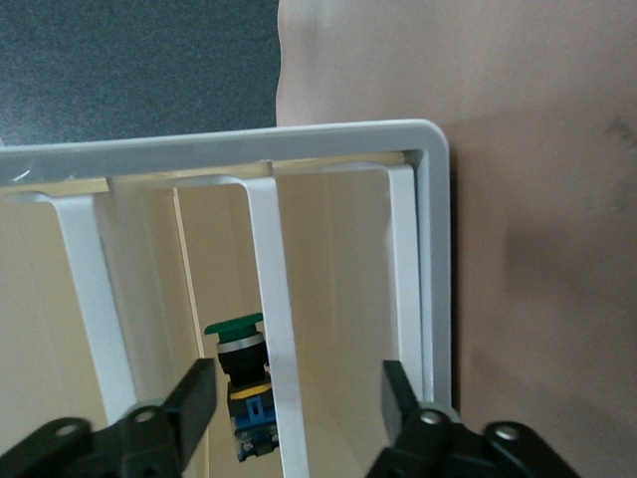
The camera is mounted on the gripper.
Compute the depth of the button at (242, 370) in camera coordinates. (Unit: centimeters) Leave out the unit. 21.9
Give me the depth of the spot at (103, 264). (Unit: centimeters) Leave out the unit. 14.5
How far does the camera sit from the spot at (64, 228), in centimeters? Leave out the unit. 13.8
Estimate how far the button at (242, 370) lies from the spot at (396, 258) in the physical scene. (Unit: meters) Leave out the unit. 0.108
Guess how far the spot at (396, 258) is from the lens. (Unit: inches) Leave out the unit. 7.5
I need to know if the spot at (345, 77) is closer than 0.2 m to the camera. no
